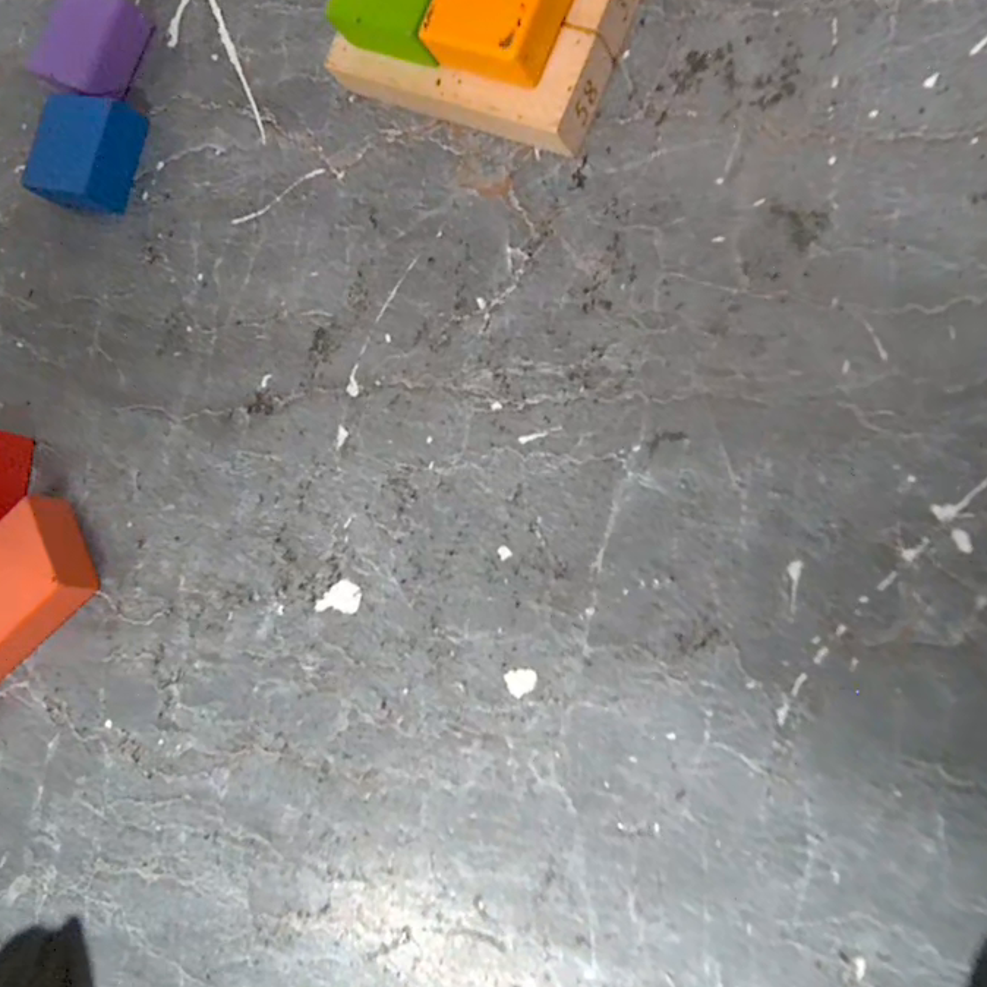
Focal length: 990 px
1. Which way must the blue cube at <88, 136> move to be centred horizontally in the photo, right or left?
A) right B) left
A) right
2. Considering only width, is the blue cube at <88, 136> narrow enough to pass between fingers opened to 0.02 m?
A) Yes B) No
B) No
